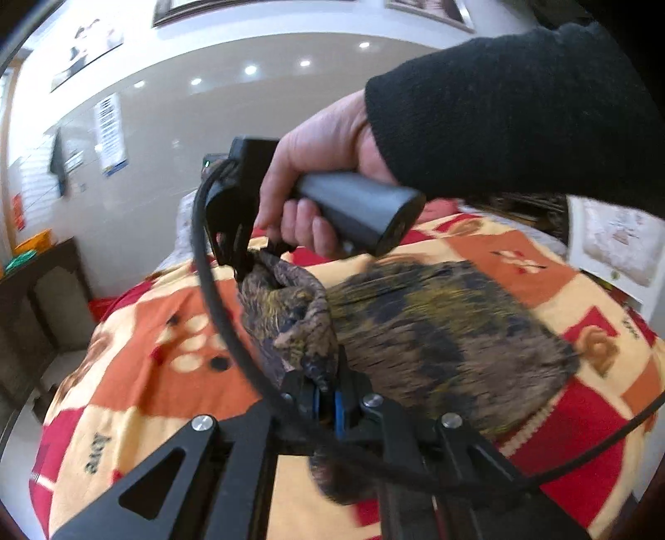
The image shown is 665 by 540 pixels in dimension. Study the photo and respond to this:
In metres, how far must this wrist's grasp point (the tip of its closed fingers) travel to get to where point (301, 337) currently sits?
0.037

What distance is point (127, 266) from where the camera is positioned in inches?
48.15

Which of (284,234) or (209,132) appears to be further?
(209,132)

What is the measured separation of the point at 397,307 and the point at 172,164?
136.6 centimetres

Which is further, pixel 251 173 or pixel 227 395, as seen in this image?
pixel 227 395

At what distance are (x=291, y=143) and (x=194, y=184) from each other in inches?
51.94

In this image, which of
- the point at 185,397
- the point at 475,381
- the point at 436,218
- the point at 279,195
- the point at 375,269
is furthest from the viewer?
the point at 436,218

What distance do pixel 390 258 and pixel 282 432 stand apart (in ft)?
1.247

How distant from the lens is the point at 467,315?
28.9 centimetres

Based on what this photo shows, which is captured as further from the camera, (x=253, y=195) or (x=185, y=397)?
(x=185, y=397)

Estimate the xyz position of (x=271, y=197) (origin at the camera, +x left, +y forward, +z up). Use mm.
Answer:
(30, 144, 51)

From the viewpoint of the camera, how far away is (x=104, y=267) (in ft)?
3.901

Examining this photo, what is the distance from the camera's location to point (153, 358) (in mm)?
273

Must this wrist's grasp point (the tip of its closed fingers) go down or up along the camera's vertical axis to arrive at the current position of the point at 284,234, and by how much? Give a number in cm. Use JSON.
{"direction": "up", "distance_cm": 6.5}

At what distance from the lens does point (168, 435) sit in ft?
0.611

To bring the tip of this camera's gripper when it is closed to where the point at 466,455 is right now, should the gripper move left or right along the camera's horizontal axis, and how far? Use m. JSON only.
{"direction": "right", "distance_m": 0.039}

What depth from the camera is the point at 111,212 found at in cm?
109.2

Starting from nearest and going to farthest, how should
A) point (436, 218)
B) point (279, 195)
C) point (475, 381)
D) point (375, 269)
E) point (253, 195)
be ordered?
1. point (279, 195)
2. point (253, 195)
3. point (475, 381)
4. point (375, 269)
5. point (436, 218)

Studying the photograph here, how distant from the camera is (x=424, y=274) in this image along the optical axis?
357 millimetres

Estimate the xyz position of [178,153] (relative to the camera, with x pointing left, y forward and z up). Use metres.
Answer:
(0.773, 1.082, 0.700)

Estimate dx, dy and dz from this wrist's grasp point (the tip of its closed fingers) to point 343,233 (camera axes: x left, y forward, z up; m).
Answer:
(-0.011, -0.004, 0.060)

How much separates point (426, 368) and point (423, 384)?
0.022m

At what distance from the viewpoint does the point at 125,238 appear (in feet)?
3.830

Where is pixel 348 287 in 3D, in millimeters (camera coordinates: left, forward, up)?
(-38, 366, -6)

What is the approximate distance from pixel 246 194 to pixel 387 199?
0.101m

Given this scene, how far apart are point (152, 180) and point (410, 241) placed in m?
1.363

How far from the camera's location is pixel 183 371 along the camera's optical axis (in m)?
0.268
